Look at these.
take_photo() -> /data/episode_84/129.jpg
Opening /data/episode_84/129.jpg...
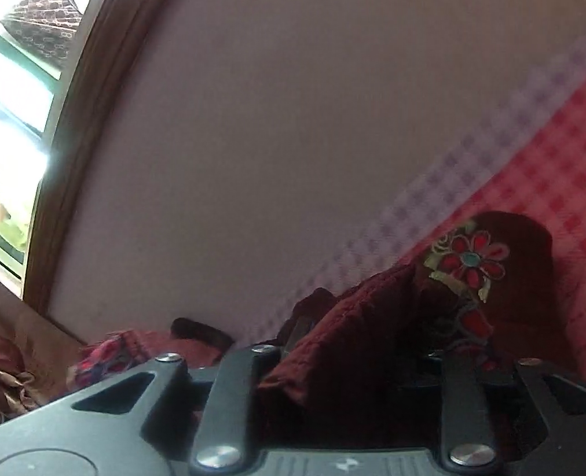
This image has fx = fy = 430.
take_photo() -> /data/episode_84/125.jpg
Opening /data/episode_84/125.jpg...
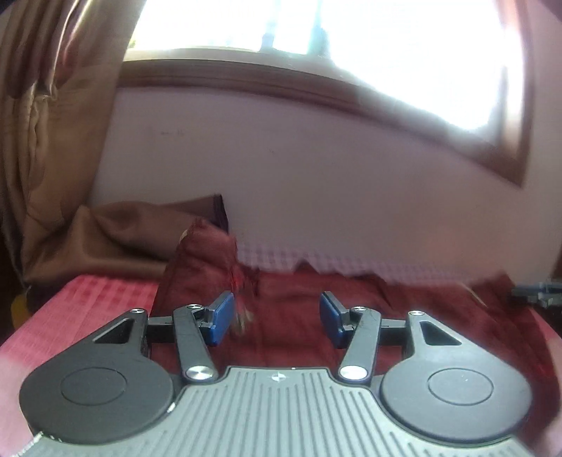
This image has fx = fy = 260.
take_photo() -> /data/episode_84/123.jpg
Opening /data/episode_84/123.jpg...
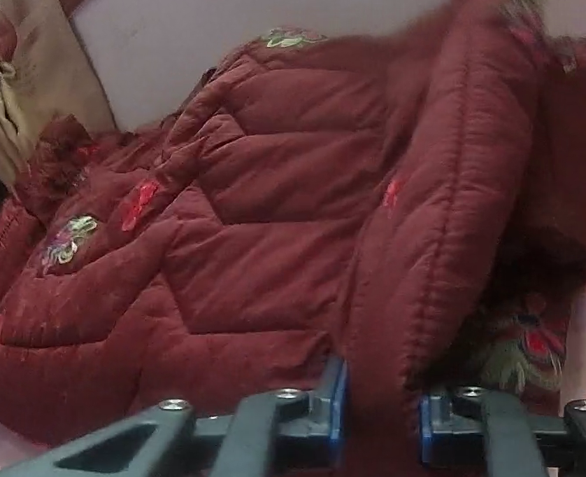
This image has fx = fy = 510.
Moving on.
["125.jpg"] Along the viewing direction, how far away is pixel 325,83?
48.1 centimeters
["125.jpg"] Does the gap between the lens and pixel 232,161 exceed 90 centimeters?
No
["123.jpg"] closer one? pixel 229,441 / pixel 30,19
Pixel 229,441
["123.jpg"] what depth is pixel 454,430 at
9.0 centimeters
